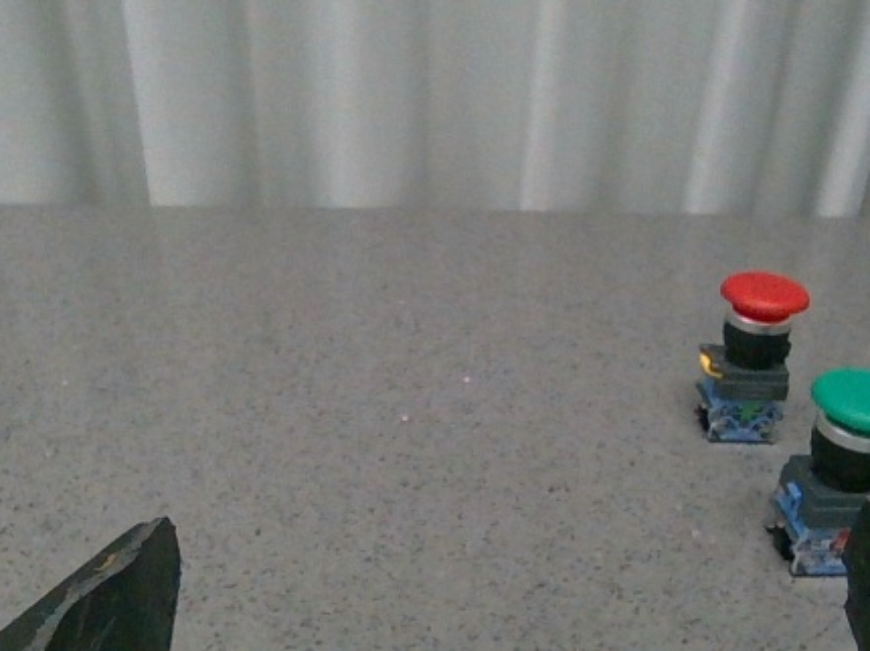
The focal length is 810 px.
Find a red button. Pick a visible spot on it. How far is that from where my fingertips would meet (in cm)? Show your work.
Where the fingertips would meet: pixel (494, 537), depth ≈ 10.2 cm
Red button: pixel (763, 296), depth ≈ 35.4 cm
Forward = object depth − fingertip depth = 35.4 − 10.2 = 25.2 cm
Right of the fingertips ≈ 14.1 cm
Down from the fingertips ≈ -5.3 cm
Distance = √(forward² + right² + down²) = √(25.2² + 14.1² + (-5.3)²) = 29.4 cm
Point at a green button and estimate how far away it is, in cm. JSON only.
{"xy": [866, 401], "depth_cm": 28.4}
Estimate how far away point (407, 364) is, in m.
0.452
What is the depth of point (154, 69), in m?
0.636
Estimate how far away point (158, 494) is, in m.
0.348
